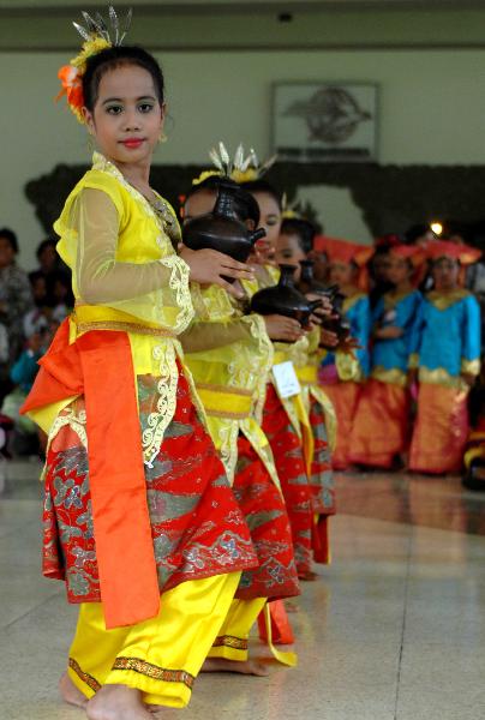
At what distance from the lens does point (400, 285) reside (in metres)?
13.7

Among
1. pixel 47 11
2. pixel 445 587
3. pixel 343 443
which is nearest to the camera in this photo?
pixel 445 587

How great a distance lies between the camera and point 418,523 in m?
9.37

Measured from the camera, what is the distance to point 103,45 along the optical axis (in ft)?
14.4

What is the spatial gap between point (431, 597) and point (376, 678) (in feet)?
5.51

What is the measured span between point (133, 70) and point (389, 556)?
153 inches

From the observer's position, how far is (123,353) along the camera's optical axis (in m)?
4.13

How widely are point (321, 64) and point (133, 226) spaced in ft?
44.1

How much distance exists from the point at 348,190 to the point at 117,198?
1357 centimetres

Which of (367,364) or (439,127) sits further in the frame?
(439,127)

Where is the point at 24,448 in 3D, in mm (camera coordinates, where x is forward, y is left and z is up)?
(14073, 1323, -536)

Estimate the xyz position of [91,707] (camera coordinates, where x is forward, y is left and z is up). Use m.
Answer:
(4.05, 0.26, -0.61)

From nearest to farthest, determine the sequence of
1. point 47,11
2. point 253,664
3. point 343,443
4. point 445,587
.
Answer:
1. point 253,664
2. point 445,587
3. point 343,443
4. point 47,11

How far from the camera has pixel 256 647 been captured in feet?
18.0

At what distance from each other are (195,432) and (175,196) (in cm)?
1370

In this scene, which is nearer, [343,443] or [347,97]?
[343,443]

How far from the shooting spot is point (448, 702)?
465 cm

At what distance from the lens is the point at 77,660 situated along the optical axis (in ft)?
14.5

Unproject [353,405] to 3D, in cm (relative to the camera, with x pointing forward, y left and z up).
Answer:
(1386, -66, -27)

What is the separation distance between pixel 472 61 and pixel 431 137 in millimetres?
641

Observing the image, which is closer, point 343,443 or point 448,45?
point 343,443

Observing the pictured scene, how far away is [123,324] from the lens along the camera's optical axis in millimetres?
4140

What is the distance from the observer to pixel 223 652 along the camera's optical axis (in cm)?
505
